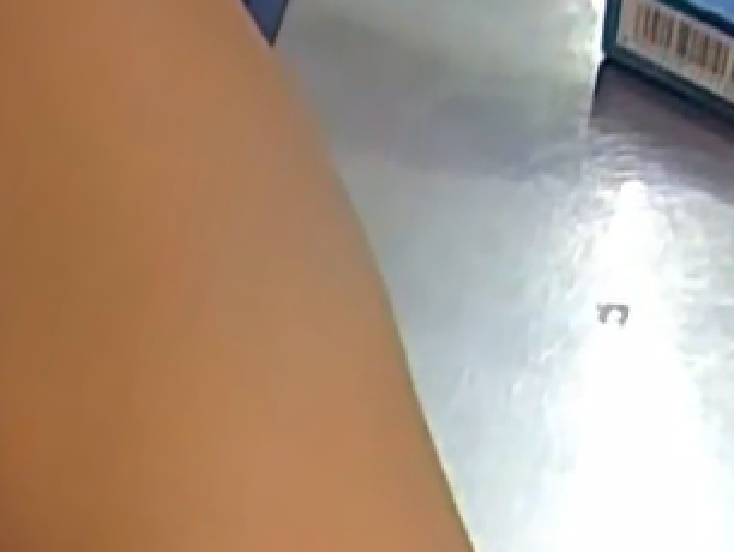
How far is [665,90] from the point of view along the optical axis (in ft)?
1.100

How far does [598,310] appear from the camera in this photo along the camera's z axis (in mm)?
283

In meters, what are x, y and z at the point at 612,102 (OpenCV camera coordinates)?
(0.055, -0.039, 0.345)

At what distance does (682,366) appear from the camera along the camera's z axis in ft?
0.882

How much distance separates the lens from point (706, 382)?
267 millimetres

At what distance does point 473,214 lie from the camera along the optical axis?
33.4 centimetres

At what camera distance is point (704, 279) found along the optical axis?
0.944 feet

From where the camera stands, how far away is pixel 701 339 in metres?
0.274

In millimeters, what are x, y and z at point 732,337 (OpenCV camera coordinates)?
(66, 11, 275)

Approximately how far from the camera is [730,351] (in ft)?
0.894

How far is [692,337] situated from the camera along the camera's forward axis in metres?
0.275

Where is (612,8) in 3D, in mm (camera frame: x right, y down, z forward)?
(53, -58, 332)
